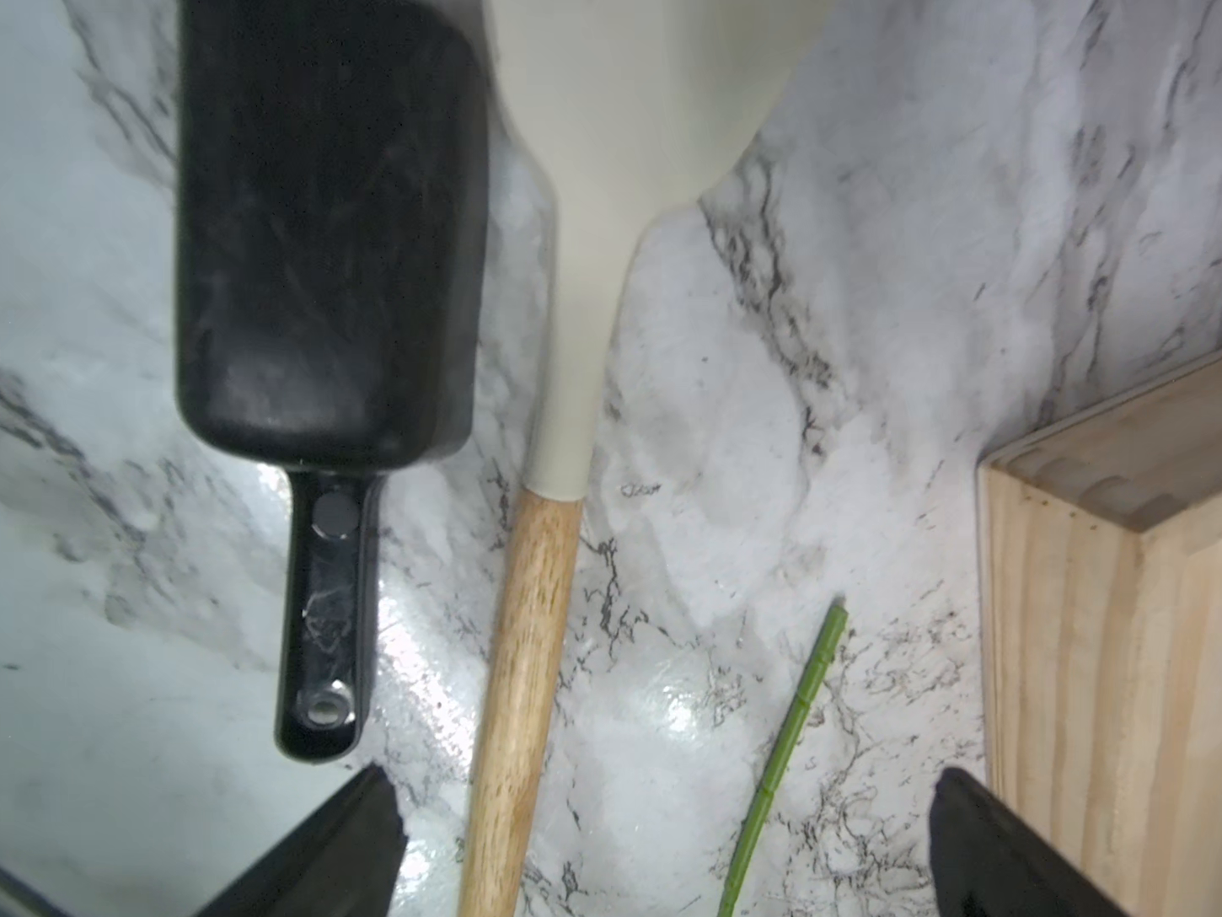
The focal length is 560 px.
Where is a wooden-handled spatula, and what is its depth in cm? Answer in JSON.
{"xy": [648, 55], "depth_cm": 10.4}
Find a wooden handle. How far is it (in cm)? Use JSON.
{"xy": [542, 554], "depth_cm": 12.9}
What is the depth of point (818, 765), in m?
0.202
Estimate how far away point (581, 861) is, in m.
0.186
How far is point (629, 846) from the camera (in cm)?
19.0
